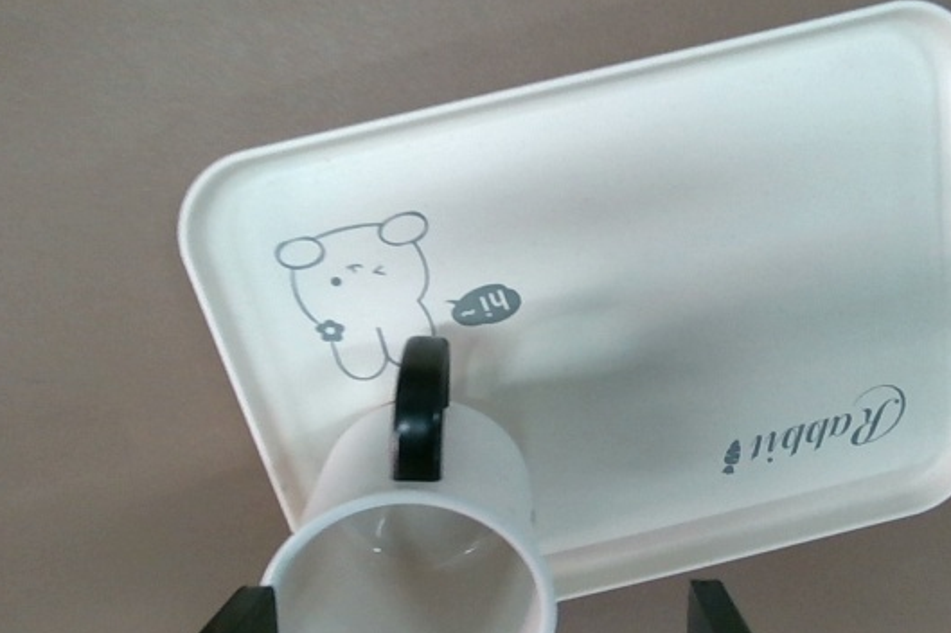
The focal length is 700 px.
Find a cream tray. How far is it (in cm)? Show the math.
Position in the image: (759, 258)
Opposite edges: (563, 78), (676, 572)
Span in the image = sqrt((676 - 563)^2 + (572 - 78)^2) = 507 px
True span ≈ 22.2 cm
Distance = focal length * true span / span in the image = 700 * 22.2 / 507 = 30.7 cm
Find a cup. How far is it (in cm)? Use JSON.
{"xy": [410, 624], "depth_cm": 27.5}
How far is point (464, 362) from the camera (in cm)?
28.9
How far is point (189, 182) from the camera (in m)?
0.259
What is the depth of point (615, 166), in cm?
26.8
